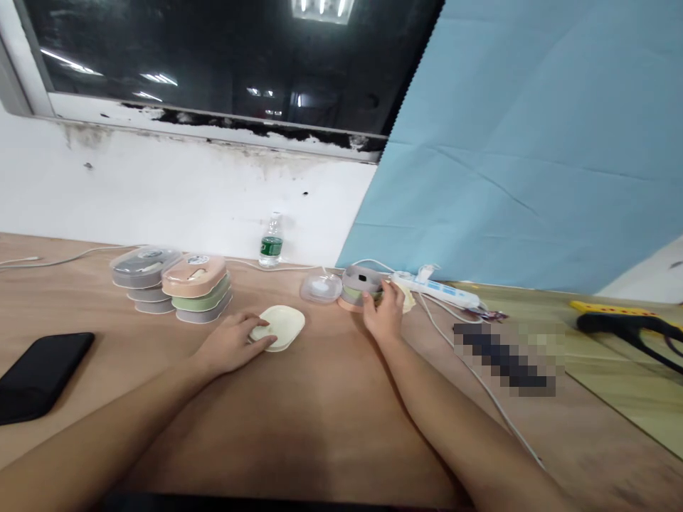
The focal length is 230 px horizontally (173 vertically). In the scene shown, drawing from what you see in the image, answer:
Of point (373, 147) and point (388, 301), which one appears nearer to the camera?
point (388, 301)

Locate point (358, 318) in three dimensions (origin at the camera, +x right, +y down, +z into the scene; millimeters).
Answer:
(34, 192, 548)

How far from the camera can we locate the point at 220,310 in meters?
0.434

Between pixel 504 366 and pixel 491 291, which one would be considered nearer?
pixel 504 366

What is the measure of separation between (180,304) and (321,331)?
0.294 meters

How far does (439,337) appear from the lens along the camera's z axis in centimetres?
57.0

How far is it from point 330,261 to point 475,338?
1.399 feet

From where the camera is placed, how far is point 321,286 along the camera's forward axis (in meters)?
0.597

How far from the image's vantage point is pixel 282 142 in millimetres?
554

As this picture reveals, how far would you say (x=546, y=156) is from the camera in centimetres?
68.3

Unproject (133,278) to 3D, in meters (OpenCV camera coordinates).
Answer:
(-0.371, 0.053, 0.329)

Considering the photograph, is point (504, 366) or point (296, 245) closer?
point (504, 366)

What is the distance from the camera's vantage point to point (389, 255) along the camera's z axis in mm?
799

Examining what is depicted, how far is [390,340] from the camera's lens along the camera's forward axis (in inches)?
17.51

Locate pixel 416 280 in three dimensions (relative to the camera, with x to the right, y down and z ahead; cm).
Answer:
(21.8, 10.0, 77.1)

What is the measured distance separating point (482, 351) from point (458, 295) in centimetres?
22.5

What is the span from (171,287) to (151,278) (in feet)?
0.148

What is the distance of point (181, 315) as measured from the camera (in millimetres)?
399

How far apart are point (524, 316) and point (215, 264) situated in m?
0.828

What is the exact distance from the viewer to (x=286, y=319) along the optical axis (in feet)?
1.494

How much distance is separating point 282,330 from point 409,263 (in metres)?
0.548
